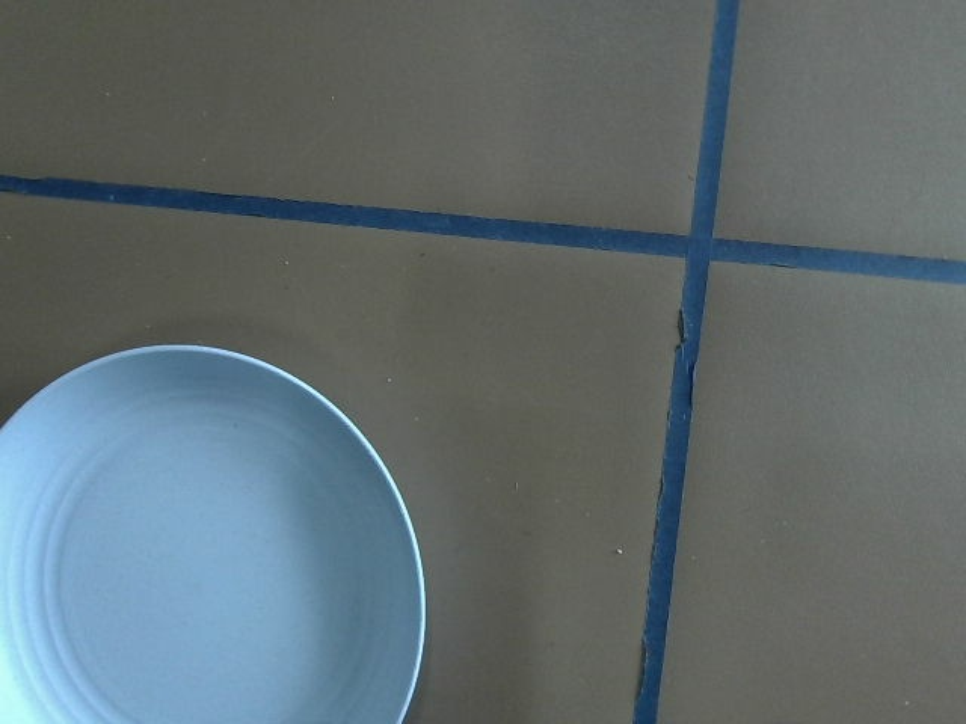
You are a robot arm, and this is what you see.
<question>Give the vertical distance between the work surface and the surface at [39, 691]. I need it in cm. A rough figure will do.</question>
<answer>2</answer>
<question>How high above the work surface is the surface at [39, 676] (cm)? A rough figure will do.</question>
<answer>2</answer>
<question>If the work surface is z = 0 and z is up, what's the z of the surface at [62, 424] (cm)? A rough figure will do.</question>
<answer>2</answer>
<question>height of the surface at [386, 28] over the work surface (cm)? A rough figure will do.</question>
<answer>0</answer>
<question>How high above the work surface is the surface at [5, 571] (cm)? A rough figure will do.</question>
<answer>2</answer>
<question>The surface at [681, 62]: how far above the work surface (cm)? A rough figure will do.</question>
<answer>0</answer>
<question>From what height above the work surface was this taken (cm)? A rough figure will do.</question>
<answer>33</answer>
